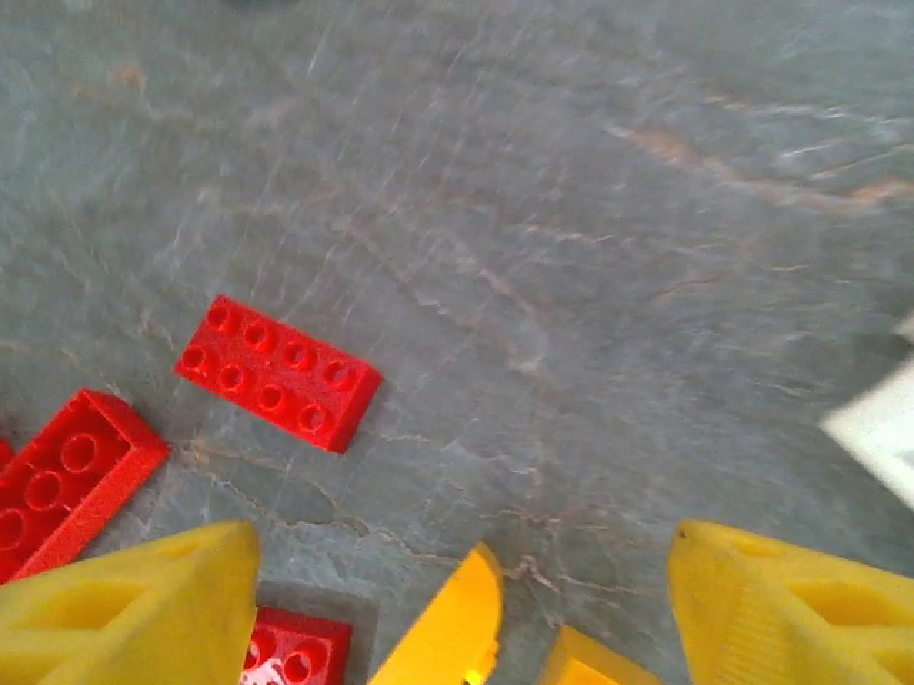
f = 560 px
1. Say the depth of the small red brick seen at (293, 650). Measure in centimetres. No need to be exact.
About 16 cm.
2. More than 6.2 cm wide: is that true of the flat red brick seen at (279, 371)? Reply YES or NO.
NO
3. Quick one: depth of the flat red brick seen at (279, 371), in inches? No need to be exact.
It's 7 in away.
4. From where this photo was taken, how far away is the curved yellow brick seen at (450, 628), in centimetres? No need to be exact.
15 cm from the camera.
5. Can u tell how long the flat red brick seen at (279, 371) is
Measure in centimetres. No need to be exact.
I'd say 7 cm.
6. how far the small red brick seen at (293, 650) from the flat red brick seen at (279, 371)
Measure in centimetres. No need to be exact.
About 9 cm, straight-line.
